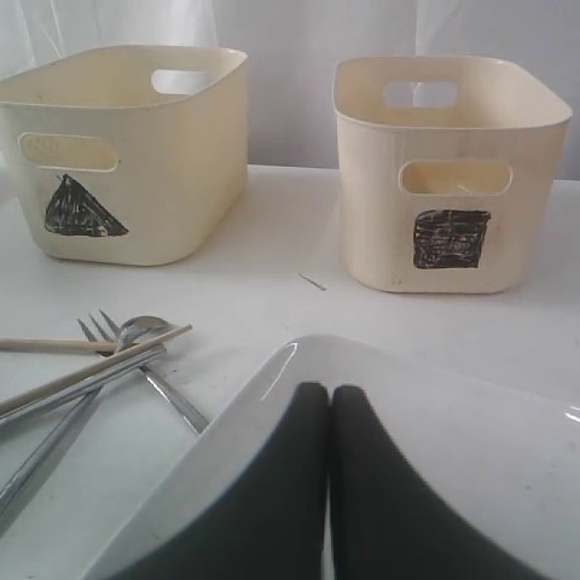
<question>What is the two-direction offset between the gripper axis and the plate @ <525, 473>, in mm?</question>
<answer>right 112 millimeters, down 154 millimeters</answer>
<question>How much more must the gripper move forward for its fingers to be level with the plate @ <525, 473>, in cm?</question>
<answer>17.1 centimeters</answer>
